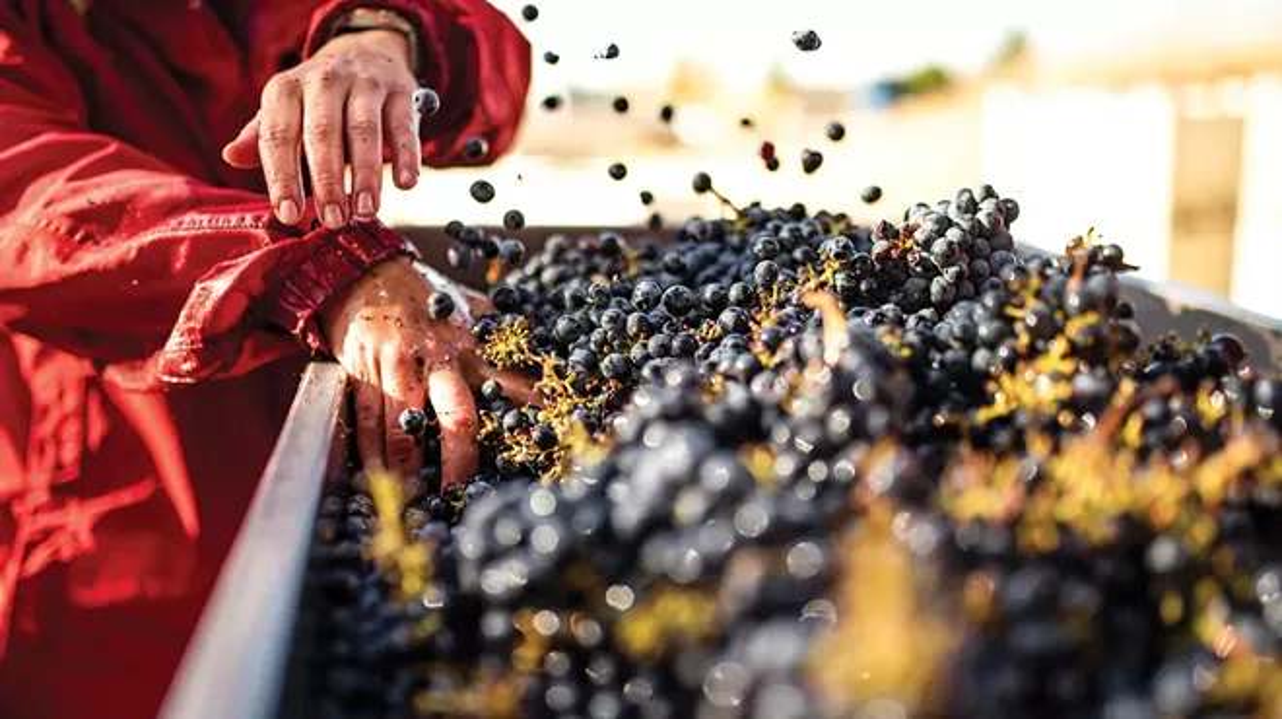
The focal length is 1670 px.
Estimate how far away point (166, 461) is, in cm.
134.1
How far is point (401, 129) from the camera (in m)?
1.188
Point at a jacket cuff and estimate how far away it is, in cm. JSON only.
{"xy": [331, 276], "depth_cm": 118.2}
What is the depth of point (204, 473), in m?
1.362
